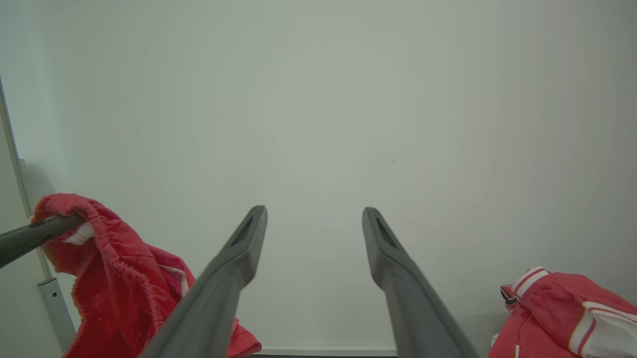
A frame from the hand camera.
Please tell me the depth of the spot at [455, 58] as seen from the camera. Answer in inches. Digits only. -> 20.6
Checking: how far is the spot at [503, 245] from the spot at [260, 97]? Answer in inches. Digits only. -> 27.8
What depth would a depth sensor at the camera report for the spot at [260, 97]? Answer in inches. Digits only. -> 24.1
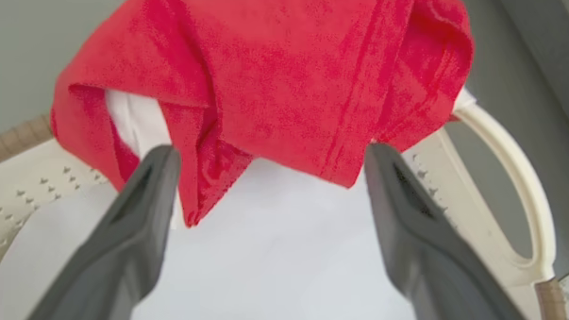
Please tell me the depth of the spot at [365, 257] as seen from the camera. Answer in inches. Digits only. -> 12.3
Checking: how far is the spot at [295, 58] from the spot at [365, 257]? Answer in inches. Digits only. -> 6.3
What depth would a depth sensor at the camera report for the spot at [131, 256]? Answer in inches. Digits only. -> 3.2
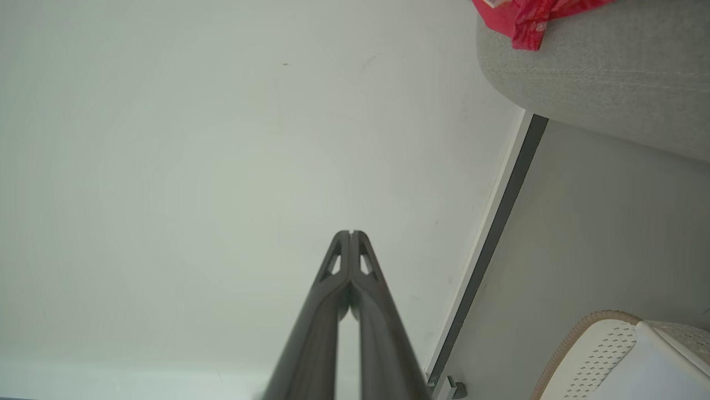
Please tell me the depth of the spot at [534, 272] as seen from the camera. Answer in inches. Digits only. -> 25.2
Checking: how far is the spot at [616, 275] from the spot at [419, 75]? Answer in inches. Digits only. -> 20.4
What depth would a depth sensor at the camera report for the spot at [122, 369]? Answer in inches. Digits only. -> 36.7
